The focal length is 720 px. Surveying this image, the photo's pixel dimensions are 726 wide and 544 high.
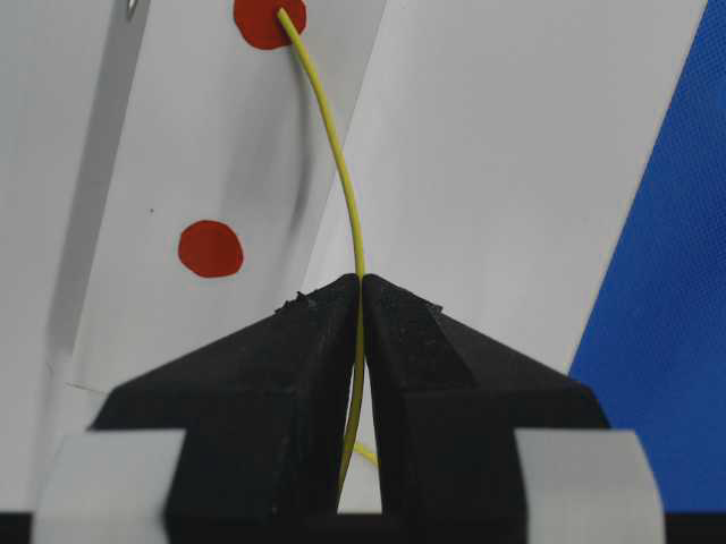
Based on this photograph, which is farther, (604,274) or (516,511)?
(604,274)

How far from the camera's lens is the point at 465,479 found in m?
0.067

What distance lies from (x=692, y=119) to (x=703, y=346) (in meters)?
0.073

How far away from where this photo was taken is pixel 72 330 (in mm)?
208

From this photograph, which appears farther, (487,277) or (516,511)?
(487,277)

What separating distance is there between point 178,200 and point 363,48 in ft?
0.197

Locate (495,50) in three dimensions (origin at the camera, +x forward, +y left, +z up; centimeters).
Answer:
(20.2, -4.1, 6.1)

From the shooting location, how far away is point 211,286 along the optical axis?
0.188 metres

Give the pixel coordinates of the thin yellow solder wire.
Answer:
(342, 170)

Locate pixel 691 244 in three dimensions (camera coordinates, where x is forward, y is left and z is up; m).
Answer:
(0.224, -0.106, 0.007)

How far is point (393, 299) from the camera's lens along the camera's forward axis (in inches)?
5.30

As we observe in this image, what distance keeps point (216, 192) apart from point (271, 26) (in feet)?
0.141

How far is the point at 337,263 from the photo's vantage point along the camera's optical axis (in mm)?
212

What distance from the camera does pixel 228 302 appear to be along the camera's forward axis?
18.9cm

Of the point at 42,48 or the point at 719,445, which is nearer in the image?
the point at 42,48

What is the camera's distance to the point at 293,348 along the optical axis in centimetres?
9.6

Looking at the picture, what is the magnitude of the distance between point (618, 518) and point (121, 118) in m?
0.156

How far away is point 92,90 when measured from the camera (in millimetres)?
193
